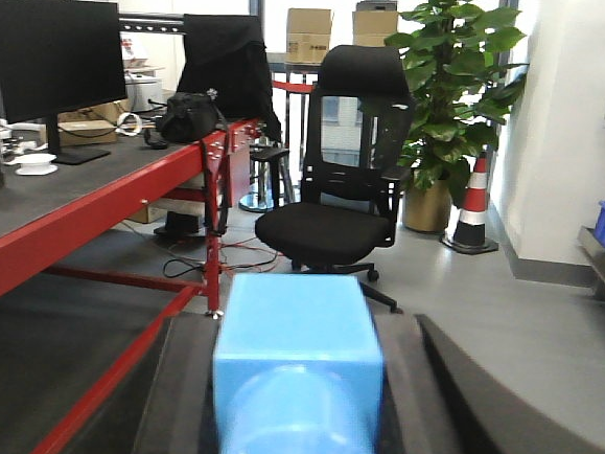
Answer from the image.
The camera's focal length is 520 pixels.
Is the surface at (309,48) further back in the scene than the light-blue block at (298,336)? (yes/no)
yes
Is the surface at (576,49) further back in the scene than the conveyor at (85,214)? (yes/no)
yes
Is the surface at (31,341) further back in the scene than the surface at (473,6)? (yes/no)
no
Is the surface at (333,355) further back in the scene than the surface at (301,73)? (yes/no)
no
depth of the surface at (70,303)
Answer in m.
2.22 meters
